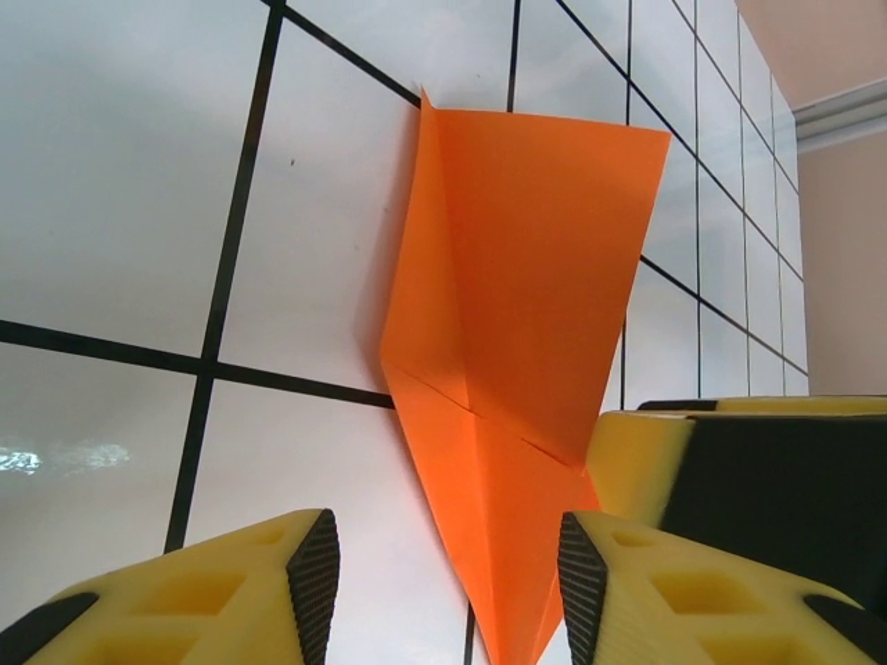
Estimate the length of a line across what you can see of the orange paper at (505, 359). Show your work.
True span ≈ 15.0 cm
Edges: (466, 590), (546, 117)
Span in the image = √((546 - 466)² + (590 - 117)²) = 480 px
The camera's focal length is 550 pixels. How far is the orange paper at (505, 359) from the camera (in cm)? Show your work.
Depth = focal length × true span / span in the image = 550 × 15.0 / 480 = 17.2 cm
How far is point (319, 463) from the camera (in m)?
0.145
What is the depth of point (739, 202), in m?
0.437
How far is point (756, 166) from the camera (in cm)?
48.0
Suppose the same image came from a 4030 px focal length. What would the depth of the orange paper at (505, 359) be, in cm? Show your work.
Depth = focal length × true span / span in the image = 4030 × 15.0 / 480 = 125.9 cm
